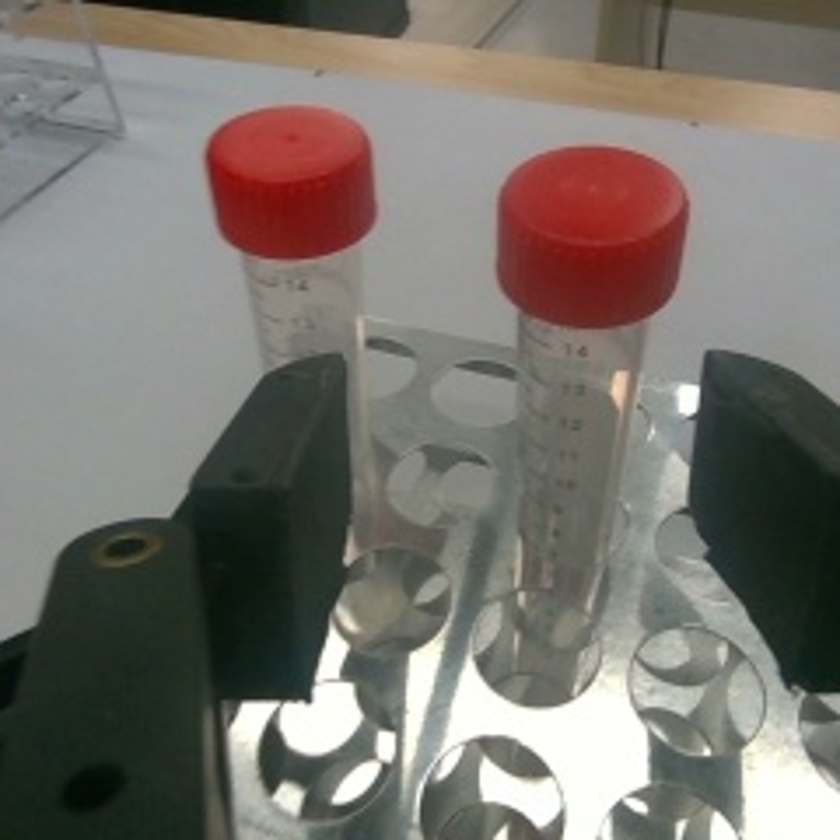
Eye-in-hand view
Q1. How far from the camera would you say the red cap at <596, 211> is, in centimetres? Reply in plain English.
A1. The red cap at <596, 211> lies at roughly 8.1 centimetres from the camera.

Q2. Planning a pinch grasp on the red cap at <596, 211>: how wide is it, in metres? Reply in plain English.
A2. Side to side, the width of the red cap at <596, 211> is about 0.020 metres.

